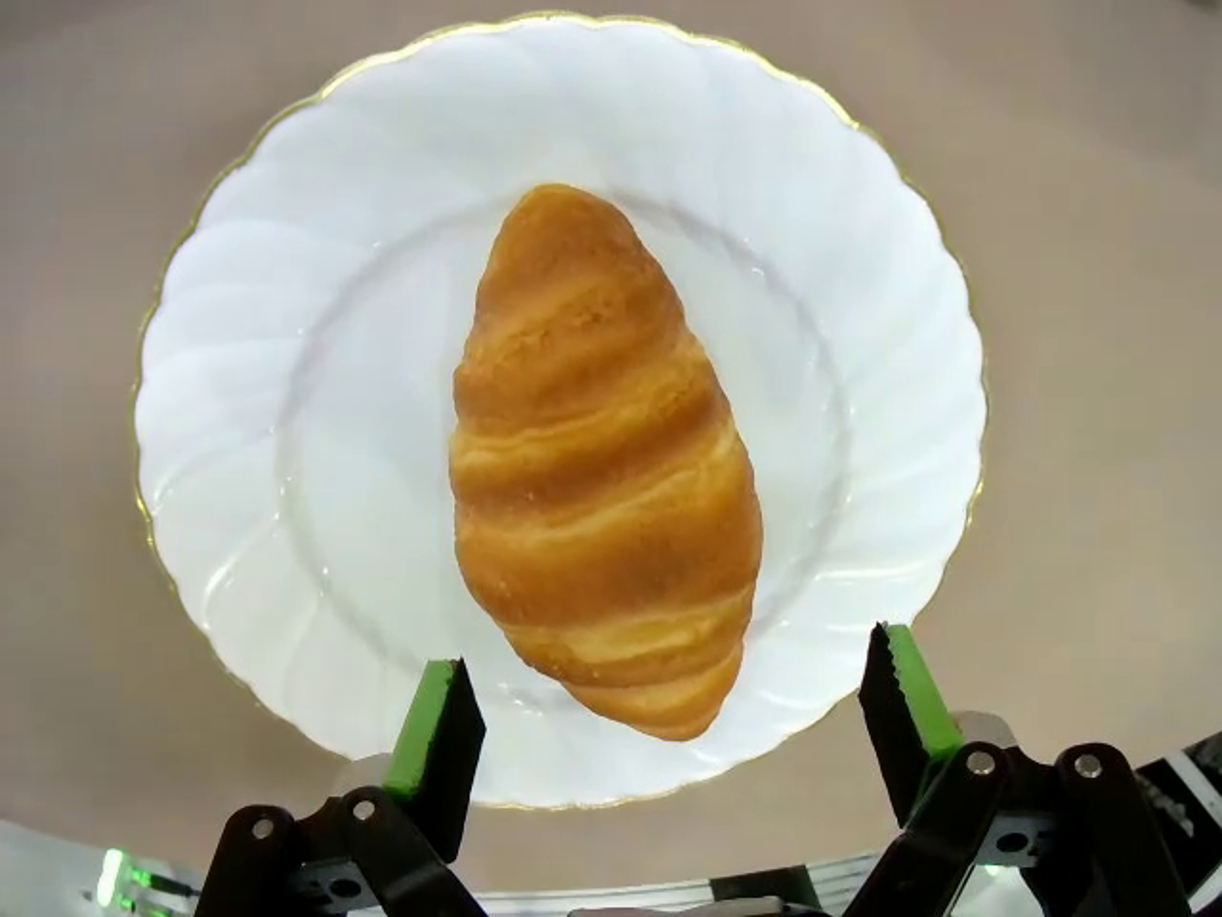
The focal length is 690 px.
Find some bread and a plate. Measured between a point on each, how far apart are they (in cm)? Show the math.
Bread: at (600, 461), depth ≈ 13.3 cm
Plate: at (249, 381), depth ≈ 14.6 cm
Difference in the image plane ≈ 8.5 cm
Depth difference = 14.6 - 13.3 = 1.3 cm
Straight-line distance = sqrt(difference in the image plane^2 + depth difference^2) = sqrt(8.5^2 + 1.3^2) = 8.6 cm
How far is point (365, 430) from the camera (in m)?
0.159
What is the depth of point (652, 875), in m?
0.277
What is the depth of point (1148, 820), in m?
0.069
